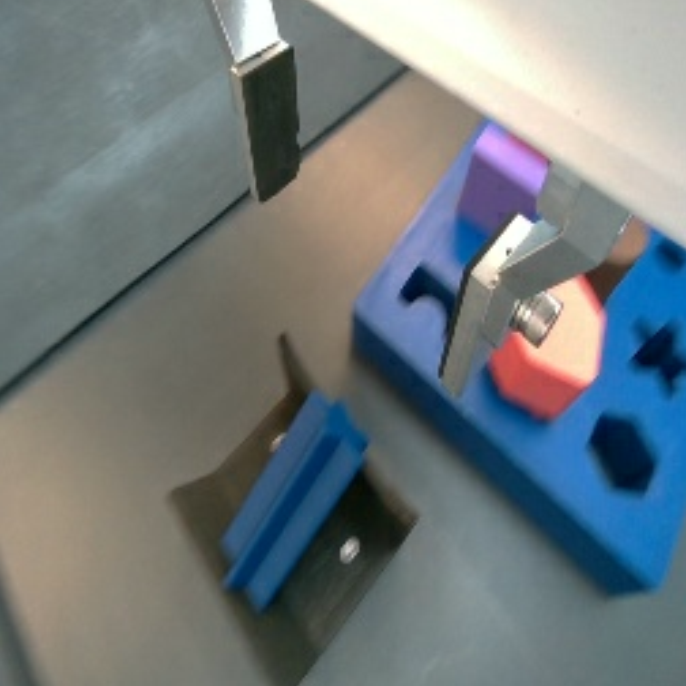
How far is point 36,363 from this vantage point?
346 millimetres

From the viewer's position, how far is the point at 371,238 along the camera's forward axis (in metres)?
0.40

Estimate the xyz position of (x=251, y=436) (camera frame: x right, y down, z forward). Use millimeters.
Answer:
(-69, 53, 320)

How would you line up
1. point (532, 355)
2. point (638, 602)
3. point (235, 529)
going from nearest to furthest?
point (532, 355) → point (235, 529) → point (638, 602)

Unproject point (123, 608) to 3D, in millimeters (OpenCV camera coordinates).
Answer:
(-149, 135, 284)

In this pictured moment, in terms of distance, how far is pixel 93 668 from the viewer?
0.891ft

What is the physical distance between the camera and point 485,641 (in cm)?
28.0

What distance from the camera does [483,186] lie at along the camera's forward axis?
31.2 cm

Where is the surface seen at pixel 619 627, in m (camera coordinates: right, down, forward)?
(0.185, 0.143, 0.284)

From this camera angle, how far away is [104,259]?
355 mm

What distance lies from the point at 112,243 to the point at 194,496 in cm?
18.5

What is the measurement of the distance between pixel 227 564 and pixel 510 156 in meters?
0.28

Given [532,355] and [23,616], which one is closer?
[532,355]

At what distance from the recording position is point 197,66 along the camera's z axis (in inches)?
14.66

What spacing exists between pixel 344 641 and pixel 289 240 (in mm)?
251

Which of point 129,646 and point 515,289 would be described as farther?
point 129,646

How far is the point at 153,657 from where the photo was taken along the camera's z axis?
0.27 metres

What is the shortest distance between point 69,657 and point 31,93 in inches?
12.14

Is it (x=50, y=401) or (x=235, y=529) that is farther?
(x=50, y=401)

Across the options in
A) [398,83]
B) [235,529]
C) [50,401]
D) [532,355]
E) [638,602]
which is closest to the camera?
[532,355]

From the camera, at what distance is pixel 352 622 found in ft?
0.93

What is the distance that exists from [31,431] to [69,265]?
0.10 metres
